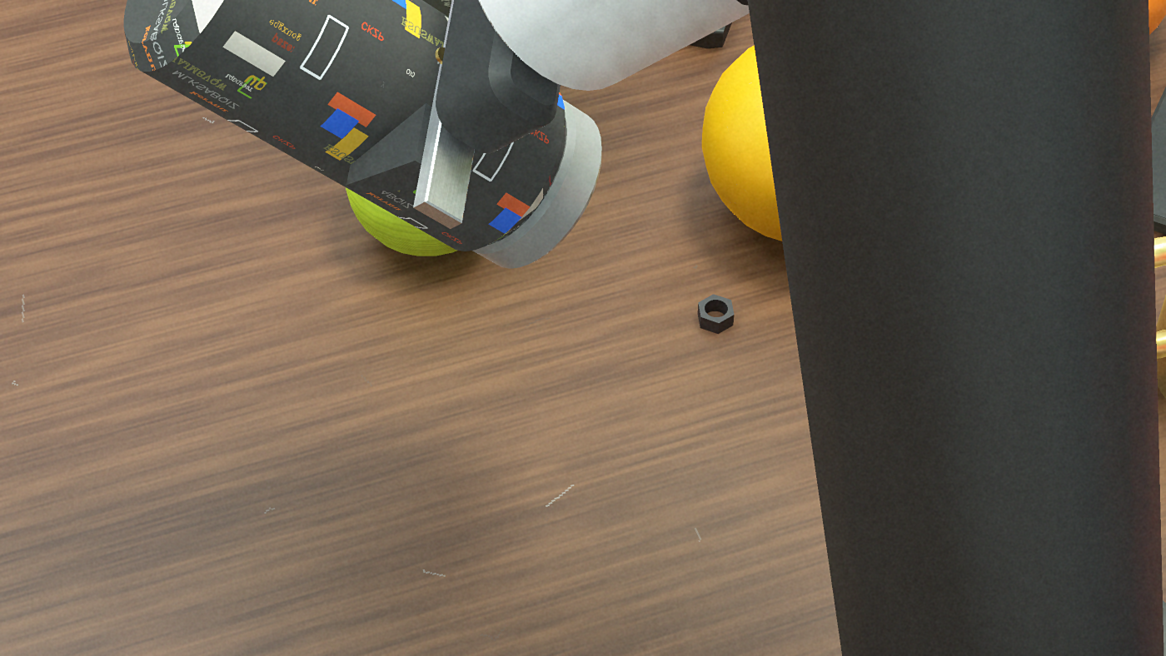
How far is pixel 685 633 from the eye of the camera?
772mm

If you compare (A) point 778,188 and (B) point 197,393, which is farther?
(B) point 197,393

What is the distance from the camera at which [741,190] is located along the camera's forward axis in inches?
33.53

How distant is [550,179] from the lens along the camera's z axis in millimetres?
691

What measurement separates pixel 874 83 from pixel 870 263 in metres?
0.042

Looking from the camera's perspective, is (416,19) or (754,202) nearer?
(416,19)

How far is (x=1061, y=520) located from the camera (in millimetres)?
471

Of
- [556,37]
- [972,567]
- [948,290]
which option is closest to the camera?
[948,290]

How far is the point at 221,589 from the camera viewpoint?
2.567ft

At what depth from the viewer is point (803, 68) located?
0.420m

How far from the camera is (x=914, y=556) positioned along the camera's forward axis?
481 millimetres

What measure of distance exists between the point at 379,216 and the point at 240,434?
0.324 feet

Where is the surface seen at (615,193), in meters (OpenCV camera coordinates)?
(0.013, -0.054, 0.908)

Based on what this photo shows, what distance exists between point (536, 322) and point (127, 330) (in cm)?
15.6

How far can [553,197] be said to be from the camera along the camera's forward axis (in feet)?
2.279

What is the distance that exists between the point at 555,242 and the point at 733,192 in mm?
169

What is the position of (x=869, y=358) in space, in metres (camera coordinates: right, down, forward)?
(0.058, 0.006, 0.455)
